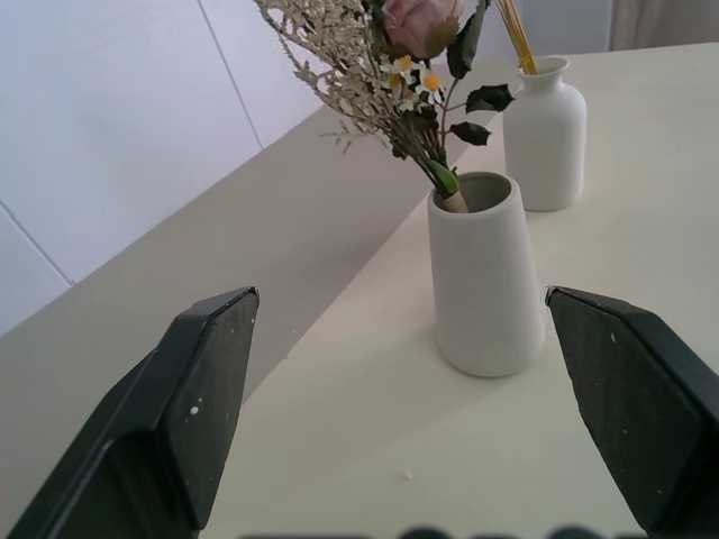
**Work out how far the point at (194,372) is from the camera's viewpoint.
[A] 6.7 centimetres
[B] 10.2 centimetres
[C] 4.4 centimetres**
A

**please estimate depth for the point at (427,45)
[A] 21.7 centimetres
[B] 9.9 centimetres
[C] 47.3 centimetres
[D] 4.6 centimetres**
A

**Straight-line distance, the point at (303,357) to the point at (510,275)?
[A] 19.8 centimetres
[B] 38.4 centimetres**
A

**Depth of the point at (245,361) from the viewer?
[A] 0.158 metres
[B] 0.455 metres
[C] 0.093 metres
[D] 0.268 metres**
C

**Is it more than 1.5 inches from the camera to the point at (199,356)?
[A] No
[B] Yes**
B

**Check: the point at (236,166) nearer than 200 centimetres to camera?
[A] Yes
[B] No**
A

